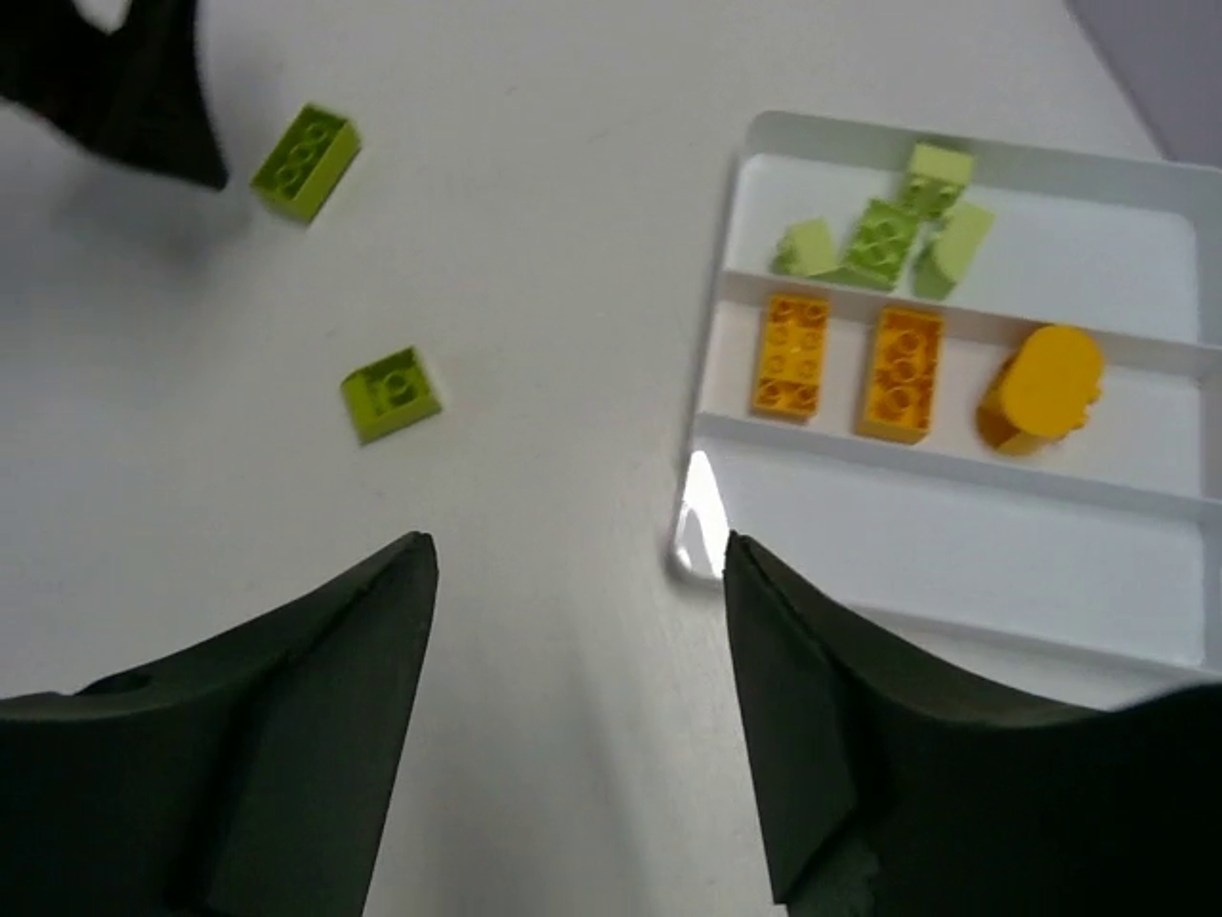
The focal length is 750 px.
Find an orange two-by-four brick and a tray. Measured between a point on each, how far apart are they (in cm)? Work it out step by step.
Orange two-by-four brick: at (787, 371), depth ≈ 38.3 cm
Tray: at (1079, 545), depth ≈ 37.1 cm
Offset across the image ≈ 16.9 cm
Depth offset = 38.3 − 37.1 = 1.2 cm
Straight-line distance = √(offset across the image² + depth offset²) = √(16.9² + 1.2²) = 16.9 cm
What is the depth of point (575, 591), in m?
0.38
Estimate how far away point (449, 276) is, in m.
0.43
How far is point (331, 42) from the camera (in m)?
0.48
